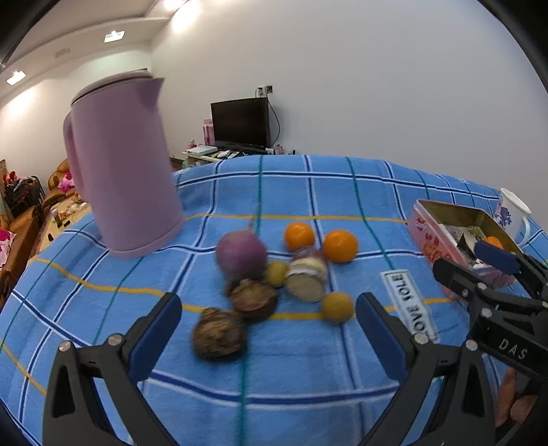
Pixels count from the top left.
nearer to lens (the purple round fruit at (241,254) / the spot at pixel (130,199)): The purple round fruit at (241,254)
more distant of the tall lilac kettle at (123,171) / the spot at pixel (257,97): The spot at pixel (257,97)
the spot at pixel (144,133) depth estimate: 19.1 centimeters
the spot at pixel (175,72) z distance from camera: 224.9 centimeters
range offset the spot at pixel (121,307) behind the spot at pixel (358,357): 3.3 centimeters
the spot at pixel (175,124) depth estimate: 283.4 centimeters
